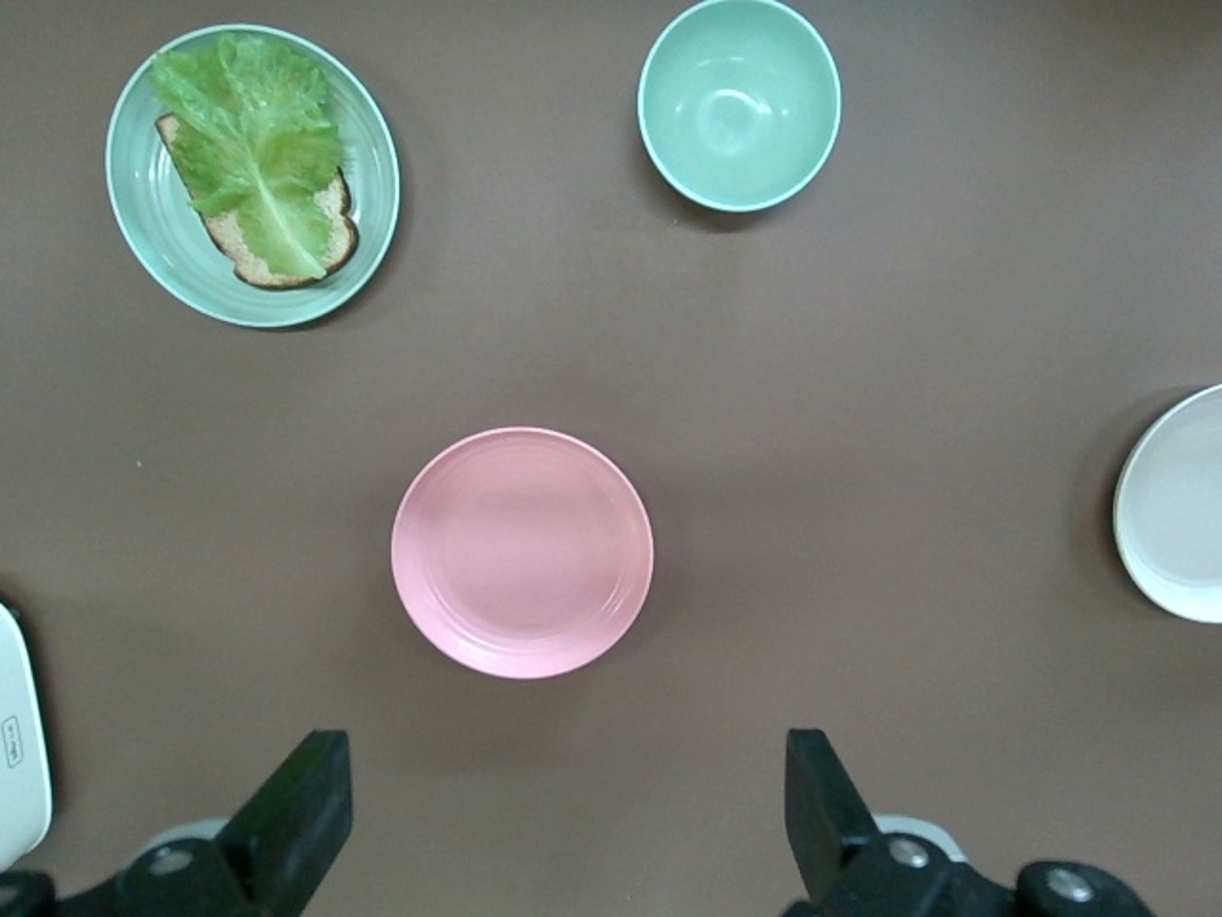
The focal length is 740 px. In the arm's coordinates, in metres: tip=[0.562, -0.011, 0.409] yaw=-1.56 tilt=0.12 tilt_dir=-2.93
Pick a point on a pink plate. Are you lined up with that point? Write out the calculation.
Pink plate: at (520, 539)
Spot straight below the gripper: (590, 445)
Offset right in the image ~ -0.058 m
Offset up in the image ~ -0.077 m
Image right, in the arm's axes = (cos(yaw), sin(yaw)) = (cos(-1.56), sin(-1.56)) = (0.011, -1.000)
Image up, in the arm's axes = (-sin(yaw), cos(yaw)) = (1.000, 0.011)
Move = offset right * image right + offset up * image up = -0.058 * (0.011, -1.000) + (-0.077) * (1.000, 0.011) = (-0.078, 0.057) m
New position = tip + move = (0.562, -0.011) + (-0.078, 0.057) = (0.484, 0.046) m
Distance to move = sqrt((-0.078)**2 + 0.057**2) = 0.097 m
Lined up (within 0.02 m)? 0.097 >= 0.02, so no
